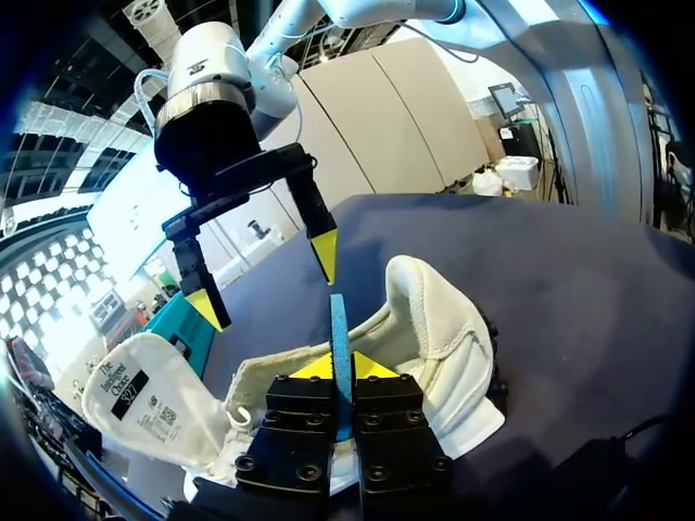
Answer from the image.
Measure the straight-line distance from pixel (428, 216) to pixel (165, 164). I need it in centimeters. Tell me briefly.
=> The distance is about 41.1 cm.
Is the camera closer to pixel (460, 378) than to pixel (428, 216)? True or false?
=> True.
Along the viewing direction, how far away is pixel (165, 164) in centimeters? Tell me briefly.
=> 10.3 cm from the camera.
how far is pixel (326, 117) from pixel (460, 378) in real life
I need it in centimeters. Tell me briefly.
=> Approximately 219.9 cm.
